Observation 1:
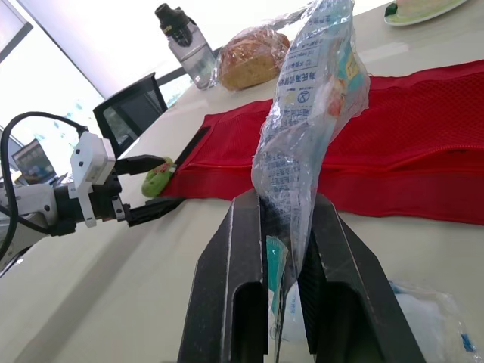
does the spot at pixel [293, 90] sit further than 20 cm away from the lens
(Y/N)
N
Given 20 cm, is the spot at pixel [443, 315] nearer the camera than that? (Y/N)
Y
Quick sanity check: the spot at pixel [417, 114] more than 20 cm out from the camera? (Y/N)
Y
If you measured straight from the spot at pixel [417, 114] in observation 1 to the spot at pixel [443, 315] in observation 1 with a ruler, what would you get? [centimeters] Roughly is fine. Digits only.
18
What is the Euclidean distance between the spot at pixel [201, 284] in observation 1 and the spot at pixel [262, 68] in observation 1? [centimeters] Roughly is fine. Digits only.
57
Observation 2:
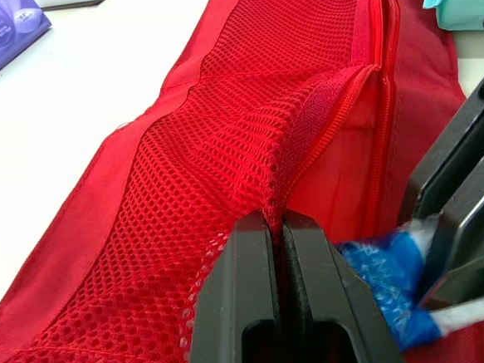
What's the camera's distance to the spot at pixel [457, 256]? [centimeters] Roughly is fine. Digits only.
8
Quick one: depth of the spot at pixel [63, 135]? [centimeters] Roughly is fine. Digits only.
26
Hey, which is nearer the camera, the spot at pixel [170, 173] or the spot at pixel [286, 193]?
spot at pixel [286, 193]
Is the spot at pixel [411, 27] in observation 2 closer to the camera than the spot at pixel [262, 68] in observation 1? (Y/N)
Y
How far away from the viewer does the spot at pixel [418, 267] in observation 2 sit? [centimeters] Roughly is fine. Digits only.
9
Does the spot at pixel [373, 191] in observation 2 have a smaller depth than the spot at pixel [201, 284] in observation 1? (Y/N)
N
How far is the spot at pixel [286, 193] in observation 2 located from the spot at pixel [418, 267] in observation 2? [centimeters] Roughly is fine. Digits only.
4
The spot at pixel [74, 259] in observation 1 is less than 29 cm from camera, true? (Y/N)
N
